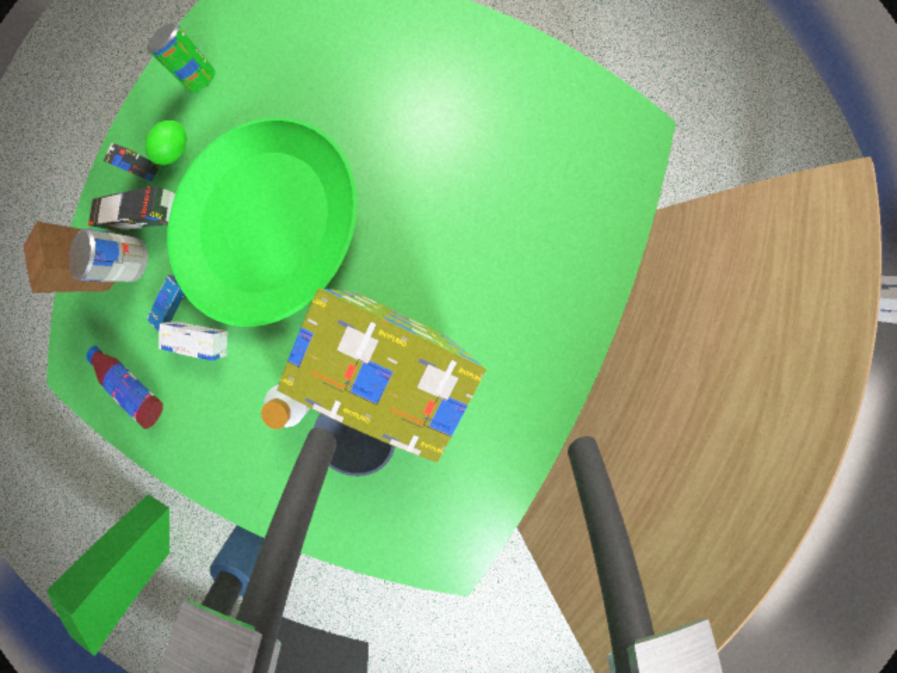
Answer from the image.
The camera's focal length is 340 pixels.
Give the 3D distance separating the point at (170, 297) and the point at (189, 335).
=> About 7.0 cm.
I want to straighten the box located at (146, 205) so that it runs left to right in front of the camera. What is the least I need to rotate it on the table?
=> About 4 deg.
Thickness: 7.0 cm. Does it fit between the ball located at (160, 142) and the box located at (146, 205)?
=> Nope.
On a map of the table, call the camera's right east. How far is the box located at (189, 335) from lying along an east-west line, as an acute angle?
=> About 10 deg.
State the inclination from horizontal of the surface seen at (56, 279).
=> About 90 deg.
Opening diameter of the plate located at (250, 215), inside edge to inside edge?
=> About 26.4 cm.
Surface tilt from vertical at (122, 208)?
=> About 90 deg.
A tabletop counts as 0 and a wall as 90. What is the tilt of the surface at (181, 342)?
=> About 0 deg.
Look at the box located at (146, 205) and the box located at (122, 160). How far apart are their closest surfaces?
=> About 3.1 cm.
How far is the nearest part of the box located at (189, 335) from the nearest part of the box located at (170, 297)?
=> About 0.8 cm.
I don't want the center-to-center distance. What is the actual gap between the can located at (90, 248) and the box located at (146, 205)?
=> About 1.7 cm.
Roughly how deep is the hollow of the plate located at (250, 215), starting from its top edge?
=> About 2.6 cm.
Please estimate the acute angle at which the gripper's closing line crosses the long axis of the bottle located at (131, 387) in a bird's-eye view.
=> About 32 deg.
